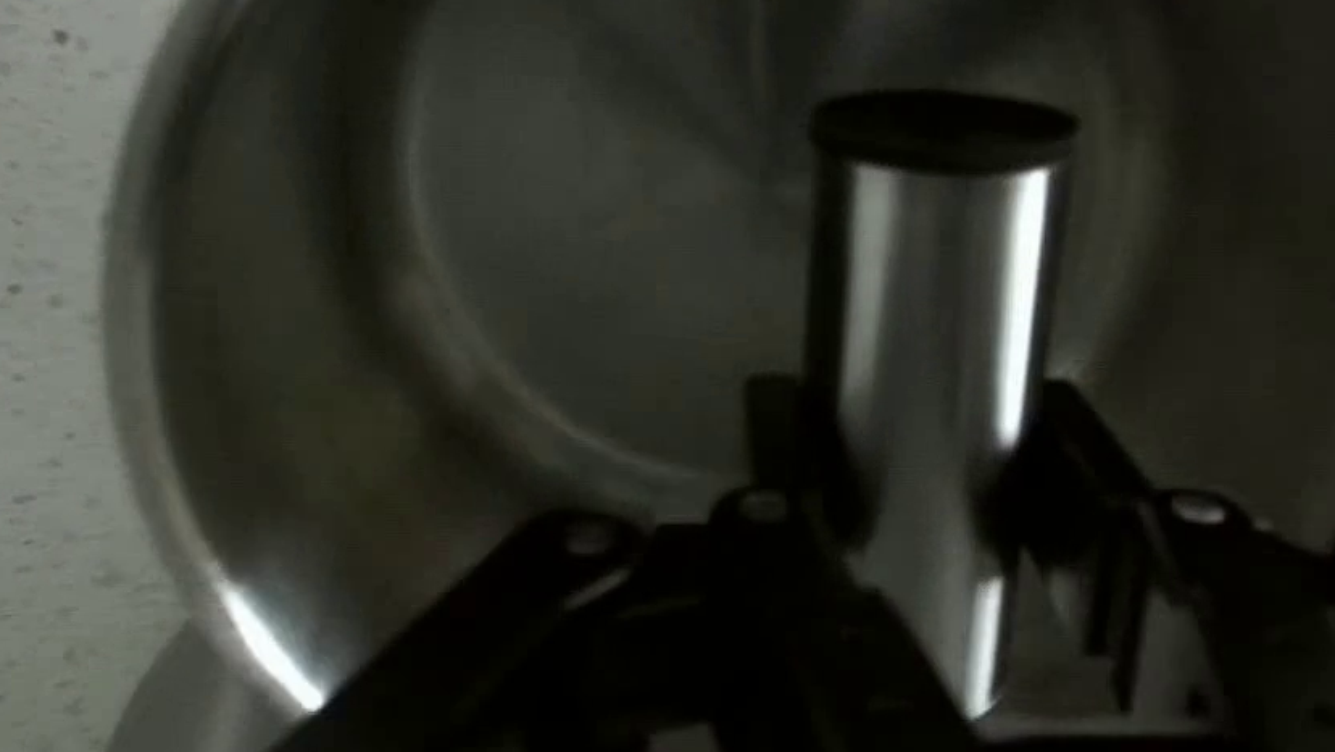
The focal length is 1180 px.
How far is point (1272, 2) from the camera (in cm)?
16.0
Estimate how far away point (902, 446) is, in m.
0.152
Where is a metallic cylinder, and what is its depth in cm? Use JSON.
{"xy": [935, 157], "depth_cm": 13.9}
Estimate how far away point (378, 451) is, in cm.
21.2
